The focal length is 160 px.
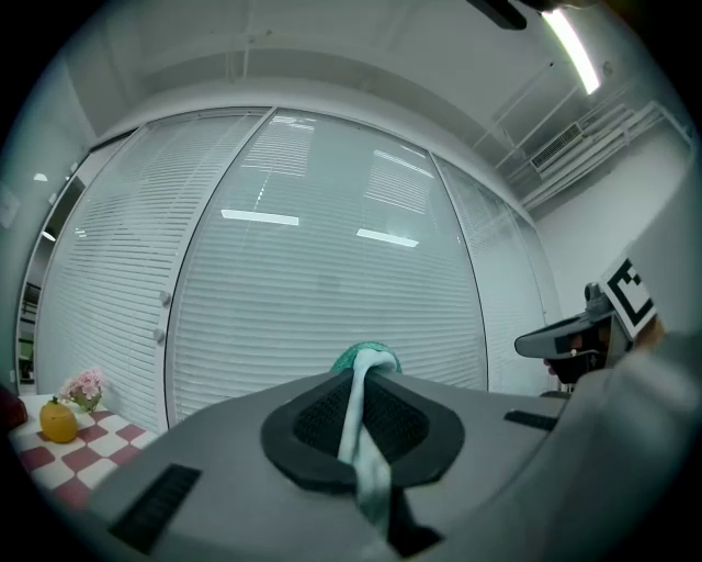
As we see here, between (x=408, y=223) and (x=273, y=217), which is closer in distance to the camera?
(x=273, y=217)

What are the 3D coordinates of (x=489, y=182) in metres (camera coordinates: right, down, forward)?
(1.388, -1.021, 1.237)

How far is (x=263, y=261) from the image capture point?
43.1cm

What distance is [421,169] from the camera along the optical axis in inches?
33.12

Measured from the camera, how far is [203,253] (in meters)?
0.379

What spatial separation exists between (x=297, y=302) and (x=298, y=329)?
7.2 centimetres

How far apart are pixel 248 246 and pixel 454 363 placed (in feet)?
2.568

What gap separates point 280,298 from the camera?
417 millimetres

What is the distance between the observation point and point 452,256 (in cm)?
66.4

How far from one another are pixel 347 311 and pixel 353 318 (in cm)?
2.9

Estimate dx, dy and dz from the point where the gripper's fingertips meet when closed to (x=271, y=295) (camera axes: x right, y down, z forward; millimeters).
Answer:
(-222, -21, 302)

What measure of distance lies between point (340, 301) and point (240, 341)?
0.283 meters

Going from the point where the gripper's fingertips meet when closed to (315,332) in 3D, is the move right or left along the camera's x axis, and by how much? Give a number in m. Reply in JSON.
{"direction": "left", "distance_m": 0.105}

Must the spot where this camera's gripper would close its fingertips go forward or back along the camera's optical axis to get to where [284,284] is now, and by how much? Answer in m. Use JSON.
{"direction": "forward", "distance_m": 0.320}

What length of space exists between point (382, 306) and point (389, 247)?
218 mm

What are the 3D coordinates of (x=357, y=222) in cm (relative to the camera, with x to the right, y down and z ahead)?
(1.6, -21.7, 56.6)

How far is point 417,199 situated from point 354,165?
0.336 metres

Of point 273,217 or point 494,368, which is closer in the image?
point 273,217

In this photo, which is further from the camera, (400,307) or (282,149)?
(282,149)

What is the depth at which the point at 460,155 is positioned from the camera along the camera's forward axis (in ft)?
3.913

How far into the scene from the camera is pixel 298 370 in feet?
1.237

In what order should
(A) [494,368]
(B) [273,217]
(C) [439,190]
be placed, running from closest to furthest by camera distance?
(B) [273,217], (A) [494,368], (C) [439,190]

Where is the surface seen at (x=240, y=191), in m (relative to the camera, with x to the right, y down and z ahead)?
(-0.386, -0.319, 0.467)

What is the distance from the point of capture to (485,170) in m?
1.359

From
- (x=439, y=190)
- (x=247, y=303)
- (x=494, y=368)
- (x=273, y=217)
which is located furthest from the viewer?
(x=439, y=190)

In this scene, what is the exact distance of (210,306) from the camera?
1.150ft

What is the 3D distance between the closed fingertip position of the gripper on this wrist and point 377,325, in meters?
0.377
